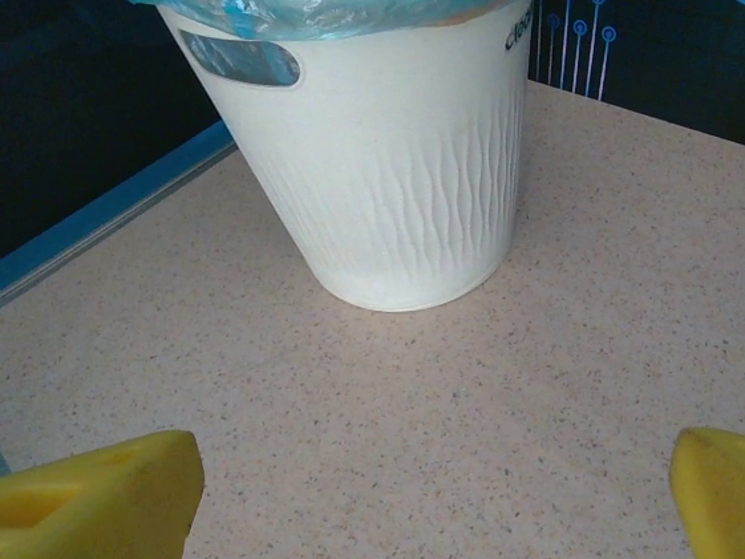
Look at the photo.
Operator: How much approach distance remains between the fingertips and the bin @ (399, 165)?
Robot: 0.260 m
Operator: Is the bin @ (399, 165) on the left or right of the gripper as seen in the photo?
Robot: left
